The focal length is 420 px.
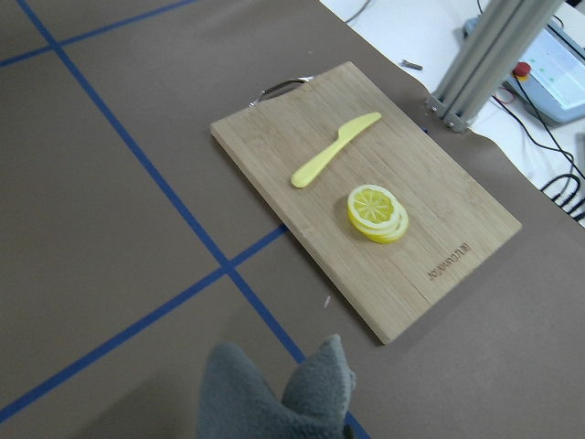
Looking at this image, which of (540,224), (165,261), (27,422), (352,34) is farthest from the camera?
(352,34)

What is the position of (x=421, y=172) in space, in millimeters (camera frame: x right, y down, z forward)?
(161, -57, 532)

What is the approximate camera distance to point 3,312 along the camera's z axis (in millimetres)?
393

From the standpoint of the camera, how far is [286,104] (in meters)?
0.55

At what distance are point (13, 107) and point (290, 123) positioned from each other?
0.34m

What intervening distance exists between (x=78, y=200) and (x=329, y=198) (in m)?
0.28

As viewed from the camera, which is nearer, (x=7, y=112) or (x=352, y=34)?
(x=7, y=112)

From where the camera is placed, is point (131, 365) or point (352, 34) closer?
point (131, 365)

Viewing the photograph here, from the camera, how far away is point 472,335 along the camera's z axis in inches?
17.71

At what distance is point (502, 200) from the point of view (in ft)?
1.80

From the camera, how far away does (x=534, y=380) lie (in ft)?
1.43

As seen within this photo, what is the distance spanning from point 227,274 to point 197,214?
80 mm

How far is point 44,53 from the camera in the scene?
21.92 inches

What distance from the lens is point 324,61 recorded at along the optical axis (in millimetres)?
629

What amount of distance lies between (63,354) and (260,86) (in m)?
0.40

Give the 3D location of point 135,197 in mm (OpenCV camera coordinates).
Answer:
(-177, -24, 473)

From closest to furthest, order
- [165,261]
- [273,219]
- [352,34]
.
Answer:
[165,261] < [273,219] < [352,34]

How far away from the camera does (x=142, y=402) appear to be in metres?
0.37

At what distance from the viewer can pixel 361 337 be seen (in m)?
0.43

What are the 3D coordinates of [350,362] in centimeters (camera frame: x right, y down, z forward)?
(5.6, 14.3, 41.7)

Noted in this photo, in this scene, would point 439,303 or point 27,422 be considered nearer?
point 27,422

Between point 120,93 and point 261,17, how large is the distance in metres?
0.26

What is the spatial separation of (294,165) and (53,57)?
0.35 metres
